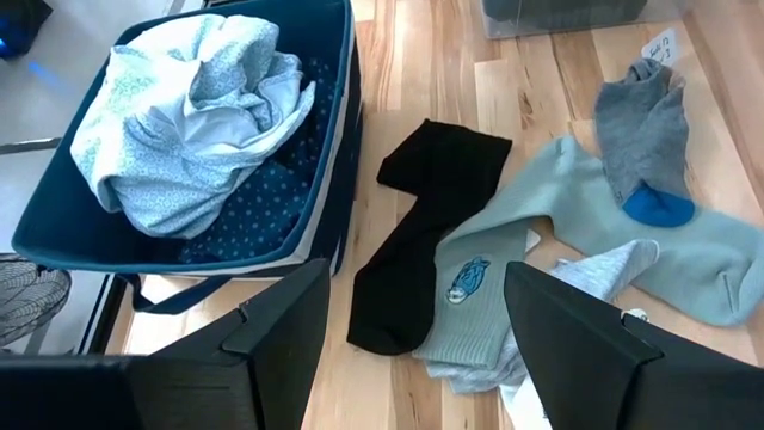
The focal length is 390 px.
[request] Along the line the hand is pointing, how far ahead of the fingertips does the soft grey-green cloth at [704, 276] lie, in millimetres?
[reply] 171 millimetres more.
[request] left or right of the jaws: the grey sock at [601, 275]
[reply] That's right.
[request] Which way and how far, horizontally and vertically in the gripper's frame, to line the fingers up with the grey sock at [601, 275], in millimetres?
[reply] The alignment correction needed for the grey sock at [601, 275] in the gripper frame is 157 millimetres to the right and 87 millimetres down.
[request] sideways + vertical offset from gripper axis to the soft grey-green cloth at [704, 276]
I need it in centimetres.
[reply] It's 24.0 centimetres to the right and 8.9 centimetres down.
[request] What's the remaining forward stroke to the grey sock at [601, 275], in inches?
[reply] 6.6 inches forward.
